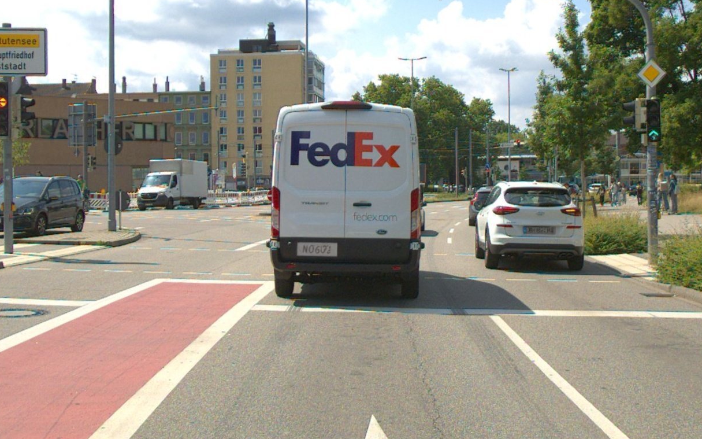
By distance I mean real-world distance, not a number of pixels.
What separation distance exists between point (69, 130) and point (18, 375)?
166ft

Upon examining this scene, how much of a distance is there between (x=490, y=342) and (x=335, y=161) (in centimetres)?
351

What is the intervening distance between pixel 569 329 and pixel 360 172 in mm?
3260

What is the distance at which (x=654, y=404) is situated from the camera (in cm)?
670

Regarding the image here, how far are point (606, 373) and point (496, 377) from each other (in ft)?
3.25

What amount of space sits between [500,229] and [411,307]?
19.1ft

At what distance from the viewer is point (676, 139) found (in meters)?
49.1

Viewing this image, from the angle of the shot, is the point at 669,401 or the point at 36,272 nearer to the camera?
the point at 669,401

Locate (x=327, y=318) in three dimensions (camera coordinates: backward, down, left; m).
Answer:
(-10.83, 1.09, 0.27)

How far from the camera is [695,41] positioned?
48.0 metres

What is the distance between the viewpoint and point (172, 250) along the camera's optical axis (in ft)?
70.1

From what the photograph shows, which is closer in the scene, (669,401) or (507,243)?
(669,401)

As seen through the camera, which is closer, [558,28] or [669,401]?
[669,401]

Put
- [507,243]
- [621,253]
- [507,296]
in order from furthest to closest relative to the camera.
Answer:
[621,253] → [507,243] → [507,296]

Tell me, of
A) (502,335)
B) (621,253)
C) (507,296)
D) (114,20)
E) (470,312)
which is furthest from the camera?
(114,20)

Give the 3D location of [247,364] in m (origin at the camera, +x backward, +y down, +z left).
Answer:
(-8.08, 1.18, 0.90)

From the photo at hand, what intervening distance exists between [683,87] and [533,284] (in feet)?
130

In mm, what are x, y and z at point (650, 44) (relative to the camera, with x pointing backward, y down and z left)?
(-49841, -9013, -16149)

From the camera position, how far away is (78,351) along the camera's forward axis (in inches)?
336

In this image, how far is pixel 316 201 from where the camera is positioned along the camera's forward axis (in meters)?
11.7

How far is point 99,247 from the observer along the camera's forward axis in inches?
863

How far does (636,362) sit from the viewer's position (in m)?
8.19

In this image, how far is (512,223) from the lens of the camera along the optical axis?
1723 cm
